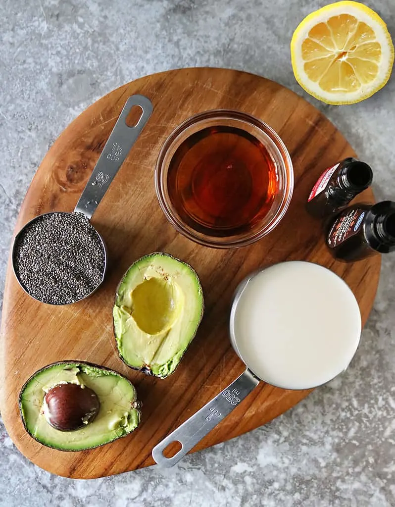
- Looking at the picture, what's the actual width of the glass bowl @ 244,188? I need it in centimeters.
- 9.6 cm
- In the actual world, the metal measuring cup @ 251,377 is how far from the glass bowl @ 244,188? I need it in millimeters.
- 131 mm
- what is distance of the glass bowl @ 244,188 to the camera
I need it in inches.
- 21.1 in
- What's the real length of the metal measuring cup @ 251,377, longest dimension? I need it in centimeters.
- 18.2 cm
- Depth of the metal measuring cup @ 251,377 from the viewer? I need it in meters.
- 0.540 m
